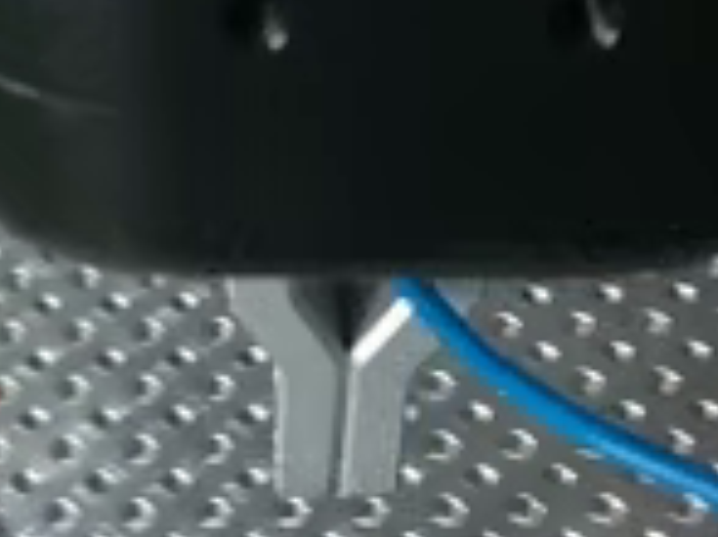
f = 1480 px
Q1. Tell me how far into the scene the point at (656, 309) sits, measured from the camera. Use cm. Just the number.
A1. 42

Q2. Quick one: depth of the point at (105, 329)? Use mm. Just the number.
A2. 416

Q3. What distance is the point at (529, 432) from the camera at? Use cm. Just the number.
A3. 39

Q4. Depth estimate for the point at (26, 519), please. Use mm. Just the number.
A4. 375

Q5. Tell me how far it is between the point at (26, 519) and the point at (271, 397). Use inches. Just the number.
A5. 3

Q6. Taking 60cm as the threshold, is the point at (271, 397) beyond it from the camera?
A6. No

